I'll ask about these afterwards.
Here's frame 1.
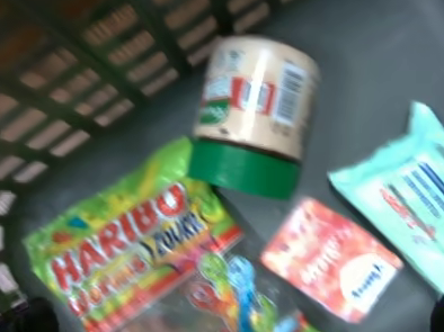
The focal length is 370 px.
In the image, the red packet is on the right.
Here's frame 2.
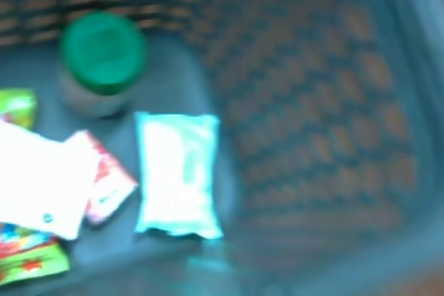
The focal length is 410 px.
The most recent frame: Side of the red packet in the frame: left.
